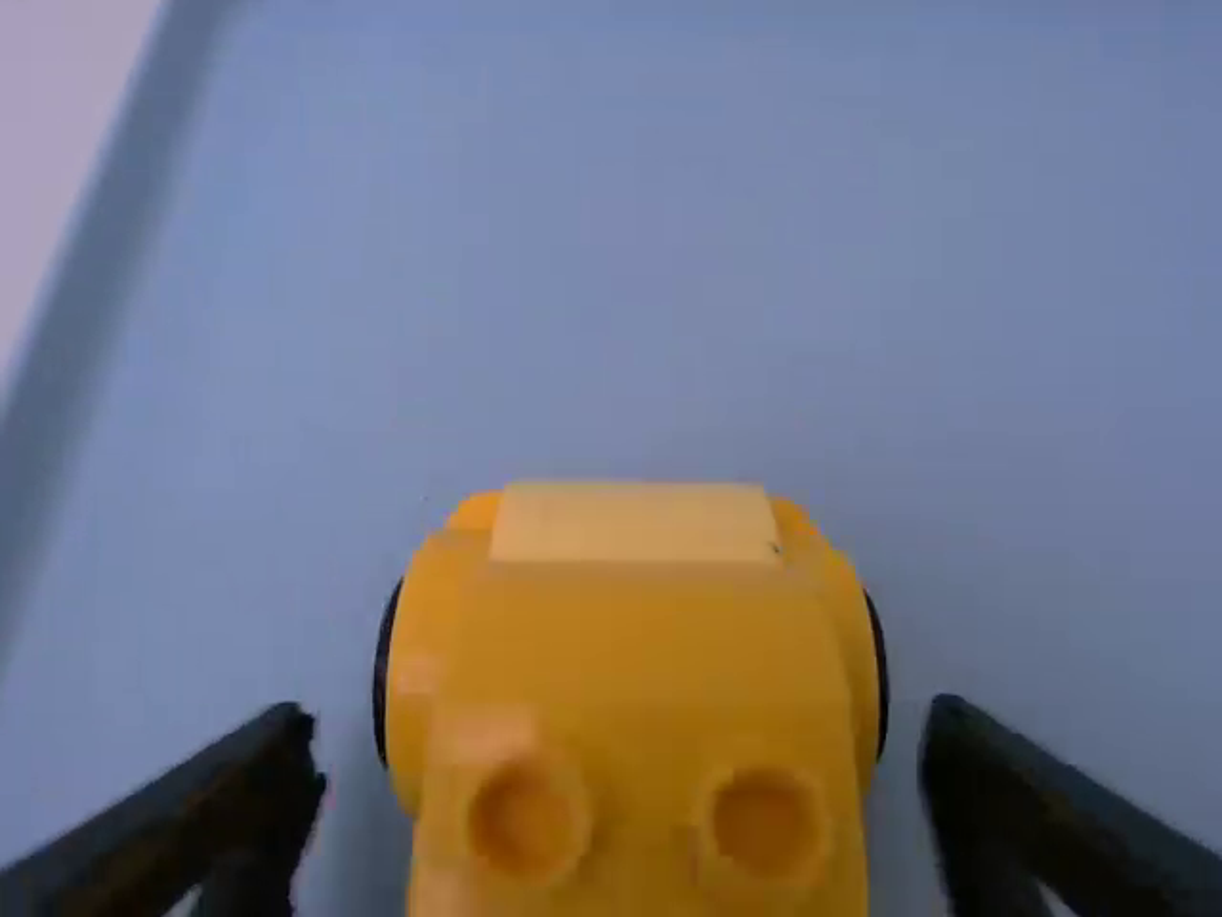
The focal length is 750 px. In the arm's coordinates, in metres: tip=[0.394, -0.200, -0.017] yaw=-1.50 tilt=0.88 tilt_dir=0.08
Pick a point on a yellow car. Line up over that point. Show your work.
Yellow car: pixel (642, 648)
Where the gripper would land: (618, 742)
Offset right in the image ≈ 0.004 m
Offset up in the image ≈ 0.008 m
Image right, in the arm's axes = (cos(yaw), sin(yaw)) = (cos(-1.50), sin(-1.50)) = (0.071, -0.997)
Image up, in the arm's axes = (-sin(yaw), cos(yaw)) = (0.997, 0.071)
Move = offset right · image right + offset up · image up = 0.004 · (0.071, -0.997) + 0.008 · (0.997, 0.071) = (0.008, -0.003) m
Target = tip + move = (0.394, -0.200) + (0.008, -0.003) = (0.402, -0.203) m
Distance to move = √(0.008² + (-0.003)²) = 0.009 m
Lined up to begin with (within 0.02 m)? 0.009 < 0.02, so yes
